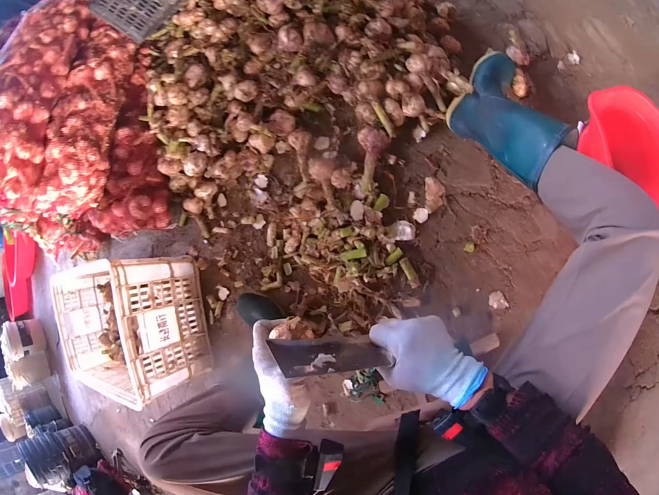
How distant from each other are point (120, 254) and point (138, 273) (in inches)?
20.42

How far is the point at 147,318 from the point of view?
1.775ft

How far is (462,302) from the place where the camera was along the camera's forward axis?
0.545 meters

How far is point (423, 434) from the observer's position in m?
0.336

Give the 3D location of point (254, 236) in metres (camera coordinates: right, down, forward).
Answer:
(-0.182, -0.027, 0.680)

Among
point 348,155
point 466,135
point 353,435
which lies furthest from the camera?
point 348,155

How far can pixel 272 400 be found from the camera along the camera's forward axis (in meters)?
0.261

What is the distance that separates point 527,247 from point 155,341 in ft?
2.798

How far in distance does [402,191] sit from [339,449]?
19.30 inches

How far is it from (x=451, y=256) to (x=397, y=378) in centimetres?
34.1

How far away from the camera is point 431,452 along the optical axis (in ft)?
0.992

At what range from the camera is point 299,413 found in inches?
10.11

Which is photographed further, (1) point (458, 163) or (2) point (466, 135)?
(1) point (458, 163)

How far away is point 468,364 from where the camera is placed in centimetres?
28.8

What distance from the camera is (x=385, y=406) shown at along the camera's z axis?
23.38 inches

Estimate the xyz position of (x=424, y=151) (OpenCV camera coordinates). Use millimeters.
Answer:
(204, -203, 565)

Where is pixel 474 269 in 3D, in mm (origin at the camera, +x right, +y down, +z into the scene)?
(299, 44, 539)

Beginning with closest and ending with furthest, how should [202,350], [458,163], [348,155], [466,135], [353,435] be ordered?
[353,435]
[466,135]
[458,163]
[348,155]
[202,350]

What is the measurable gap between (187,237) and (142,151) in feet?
0.918

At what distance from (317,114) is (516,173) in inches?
17.76

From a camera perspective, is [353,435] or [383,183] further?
[383,183]

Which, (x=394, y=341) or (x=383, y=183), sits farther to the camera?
(x=383, y=183)

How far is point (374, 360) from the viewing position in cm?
29.7
